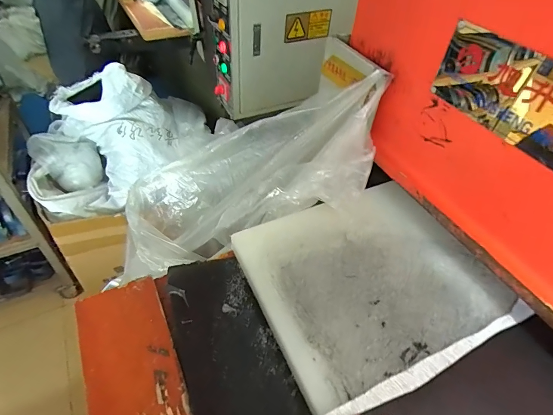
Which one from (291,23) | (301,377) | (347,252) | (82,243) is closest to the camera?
(301,377)

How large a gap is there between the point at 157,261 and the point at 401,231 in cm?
48.7

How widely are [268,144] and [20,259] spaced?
1204 mm

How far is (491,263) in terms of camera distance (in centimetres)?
49.4

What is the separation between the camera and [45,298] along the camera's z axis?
1382 mm

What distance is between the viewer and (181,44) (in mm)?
1598

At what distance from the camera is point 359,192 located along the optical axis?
555mm

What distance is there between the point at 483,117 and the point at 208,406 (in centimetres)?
52.1

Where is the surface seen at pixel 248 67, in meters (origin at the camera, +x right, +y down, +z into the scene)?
(-0.083, -0.415, 1.006)

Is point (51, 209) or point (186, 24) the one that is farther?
point (186, 24)

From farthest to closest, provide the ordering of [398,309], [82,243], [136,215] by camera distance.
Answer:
[82,243], [136,215], [398,309]

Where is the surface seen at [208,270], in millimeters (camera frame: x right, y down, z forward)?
(-109, 101, 541)

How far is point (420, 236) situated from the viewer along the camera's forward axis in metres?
0.589

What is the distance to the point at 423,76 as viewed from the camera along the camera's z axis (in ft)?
1.752

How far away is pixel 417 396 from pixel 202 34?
3.601ft

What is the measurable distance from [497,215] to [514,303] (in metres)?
0.147

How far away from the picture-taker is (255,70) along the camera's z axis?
3.373 feet

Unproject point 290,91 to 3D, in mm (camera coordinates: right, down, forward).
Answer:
(48, -391, 1140)

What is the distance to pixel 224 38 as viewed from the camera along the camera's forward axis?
0.940 metres

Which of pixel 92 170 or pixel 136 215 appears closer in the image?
pixel 136 215

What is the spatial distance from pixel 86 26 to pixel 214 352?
1512 mm

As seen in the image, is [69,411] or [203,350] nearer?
[203,350]

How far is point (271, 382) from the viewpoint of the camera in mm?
450
